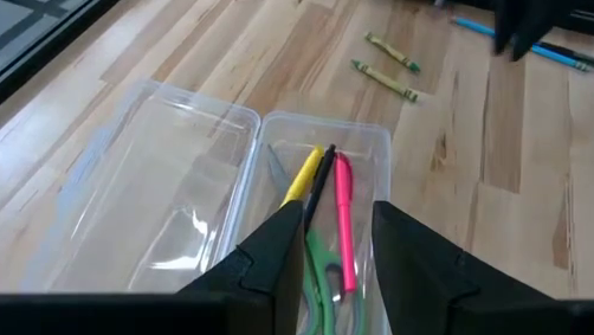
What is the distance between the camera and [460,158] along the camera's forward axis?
414 mm

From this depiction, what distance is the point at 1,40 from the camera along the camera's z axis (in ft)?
6.29

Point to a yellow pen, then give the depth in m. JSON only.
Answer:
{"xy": [304, 176], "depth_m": 0.388}

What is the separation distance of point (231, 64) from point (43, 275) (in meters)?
0.30

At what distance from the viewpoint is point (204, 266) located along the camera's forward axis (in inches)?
13.53

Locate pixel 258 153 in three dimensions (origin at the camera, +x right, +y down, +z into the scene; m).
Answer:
(-0.041, -0.015, 0.411)

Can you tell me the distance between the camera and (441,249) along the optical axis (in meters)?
0.07

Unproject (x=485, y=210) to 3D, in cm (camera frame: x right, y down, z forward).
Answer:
(19.0, 4.3, 37.9)

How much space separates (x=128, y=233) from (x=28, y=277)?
85 mm

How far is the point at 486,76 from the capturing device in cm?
49.1

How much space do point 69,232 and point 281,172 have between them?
205 mm

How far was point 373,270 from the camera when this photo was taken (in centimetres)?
34.7

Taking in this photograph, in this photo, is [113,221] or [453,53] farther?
[453,53]

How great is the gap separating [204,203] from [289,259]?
1.038ft

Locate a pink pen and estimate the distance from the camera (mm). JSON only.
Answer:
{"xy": [343, 223], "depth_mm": 356}

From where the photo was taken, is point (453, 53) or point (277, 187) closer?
point (277, 187)

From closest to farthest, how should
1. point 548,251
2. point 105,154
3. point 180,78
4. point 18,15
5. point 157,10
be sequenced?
point 548,251
point 105,154
point 180,78
point 157,10
point 18,15

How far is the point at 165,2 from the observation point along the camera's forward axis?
556mm

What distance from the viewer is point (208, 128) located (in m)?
0.43
